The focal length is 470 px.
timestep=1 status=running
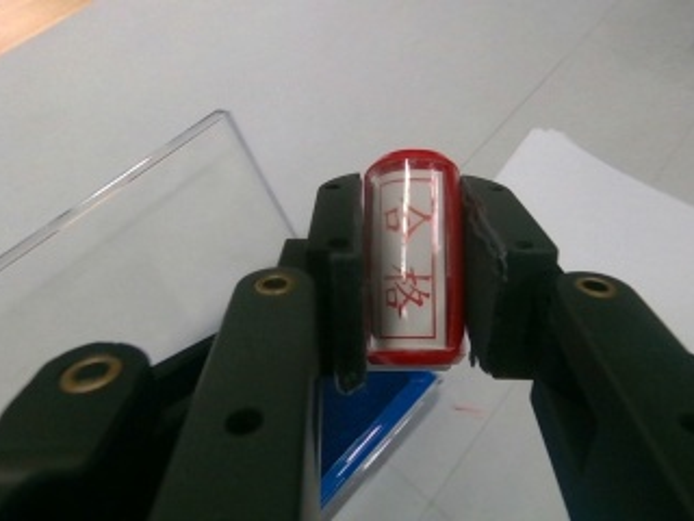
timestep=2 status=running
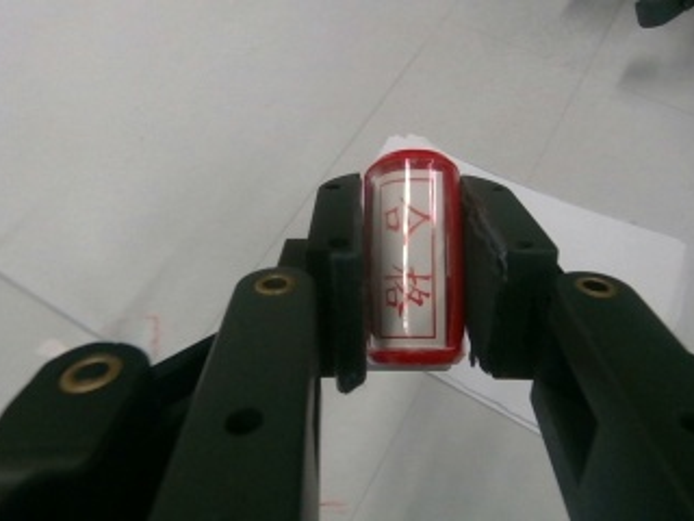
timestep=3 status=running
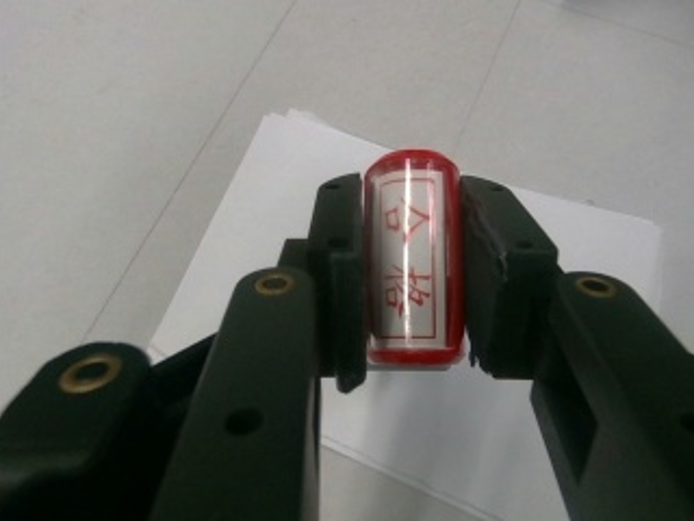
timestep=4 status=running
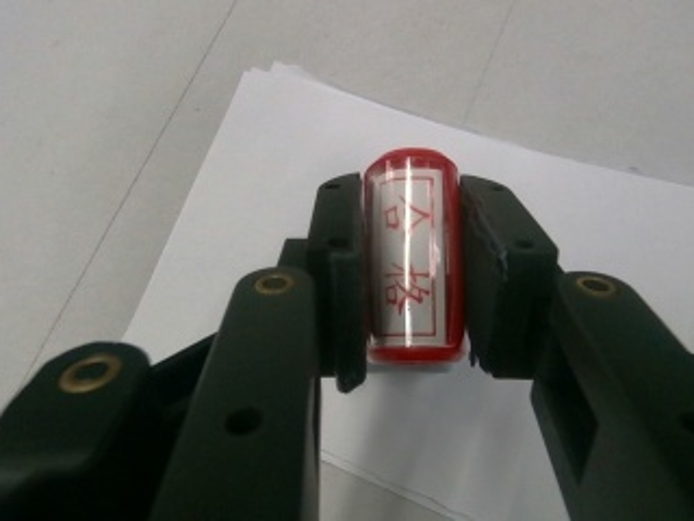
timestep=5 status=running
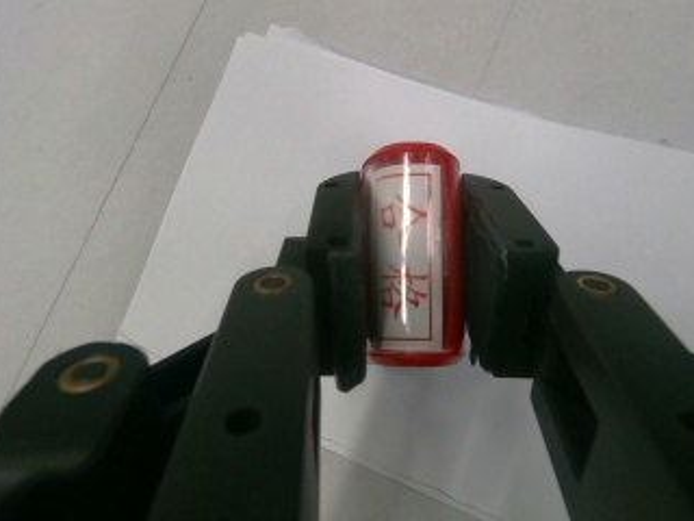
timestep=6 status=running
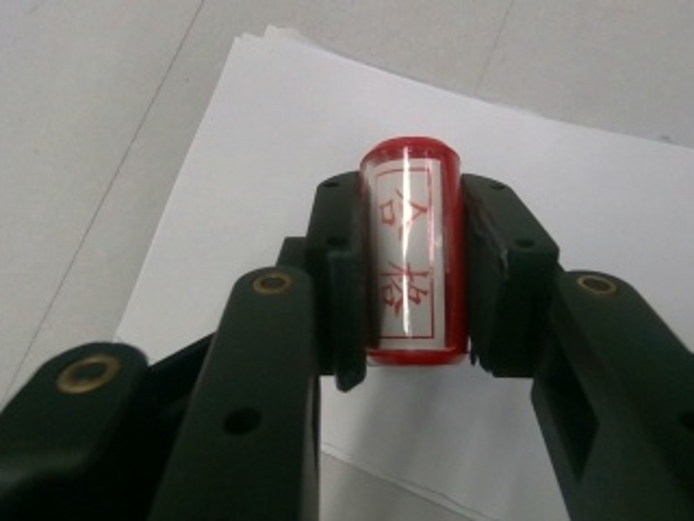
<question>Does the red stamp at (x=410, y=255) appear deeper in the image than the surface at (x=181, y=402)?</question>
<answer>yes</answer>
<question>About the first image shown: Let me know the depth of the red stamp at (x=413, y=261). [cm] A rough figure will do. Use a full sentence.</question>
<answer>Judging by eye, the red stamp at (x=413, y=261) is 10 cm from the camera.</answer>
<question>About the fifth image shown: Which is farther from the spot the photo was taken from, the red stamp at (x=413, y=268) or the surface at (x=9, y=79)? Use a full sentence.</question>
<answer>Ranking the red stamp at (x=413, y=268) and the surface at (x=9, y=79) by depth, the farther comes out as the surface at (x=9, y=79).</answer>
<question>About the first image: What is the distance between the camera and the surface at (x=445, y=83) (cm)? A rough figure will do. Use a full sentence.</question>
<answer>The range from the camera to the surface at (x=445, y=83) is 30 cm.</answer>
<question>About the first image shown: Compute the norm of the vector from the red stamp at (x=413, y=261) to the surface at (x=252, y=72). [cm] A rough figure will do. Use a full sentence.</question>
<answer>Taking depth into account, the red stamp at (x=413, y=261) and the surface at (x=252, y=72) are 26 cm apart.</answer>
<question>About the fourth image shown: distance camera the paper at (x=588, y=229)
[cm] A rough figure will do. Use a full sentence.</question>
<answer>The camera depth at the paper at (x=588, y=229) is 13 cm.</answer>
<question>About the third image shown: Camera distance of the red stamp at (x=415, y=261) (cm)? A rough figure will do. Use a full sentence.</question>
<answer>The distance from the camera to the red stamp at (x=415, y=261) is 10 cm.</answer>
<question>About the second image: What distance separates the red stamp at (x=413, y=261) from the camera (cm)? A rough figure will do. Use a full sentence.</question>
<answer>Relative to the camera, the red stamp at (x=413, y=261) sits at a depth of 10 cm.</answer>
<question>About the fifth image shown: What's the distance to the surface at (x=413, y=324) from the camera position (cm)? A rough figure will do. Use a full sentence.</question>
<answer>Judging by eye, the surface at (x=413, y=324) is 10 cm from the camera.</answer>
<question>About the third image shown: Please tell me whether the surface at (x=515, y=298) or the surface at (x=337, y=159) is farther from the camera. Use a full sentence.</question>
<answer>Out of the surface at (x=515, y=298) and the surface at (x=337, y=159), the one further from the camera is the surface at (x=337, y=159).</answer>
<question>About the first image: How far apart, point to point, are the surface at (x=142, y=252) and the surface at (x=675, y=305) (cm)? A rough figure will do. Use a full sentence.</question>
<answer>The distance from the surface at (x=142, y=252) to the surface at (x=675, y=305) is 28 cm.</answer>
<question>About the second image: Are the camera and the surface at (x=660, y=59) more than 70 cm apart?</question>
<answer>no</answer>
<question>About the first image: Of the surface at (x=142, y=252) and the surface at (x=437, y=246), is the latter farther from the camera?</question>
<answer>no</answer>
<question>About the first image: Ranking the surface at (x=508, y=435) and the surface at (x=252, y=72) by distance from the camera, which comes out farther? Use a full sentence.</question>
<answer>Of the surface at (x=508, y=435) and the surface at (x=252, y=72), the more remote from the camera is the surface at (x=252, y=72).</answer>
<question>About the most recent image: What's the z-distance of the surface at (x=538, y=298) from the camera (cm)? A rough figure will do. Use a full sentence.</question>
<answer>Seen from the camera, the surface at (x=538, y=298) lies at a depth of 8 cm.</answer>
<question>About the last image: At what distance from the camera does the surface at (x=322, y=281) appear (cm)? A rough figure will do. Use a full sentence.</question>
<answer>The surface at (x=322, y=281) has a depth from the camera of 9 cm.</answer>
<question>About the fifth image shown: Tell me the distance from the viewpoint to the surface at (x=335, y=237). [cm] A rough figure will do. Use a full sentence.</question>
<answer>The camera is separated from the surface at (x=335, y=237) by 9 cm.</answer>
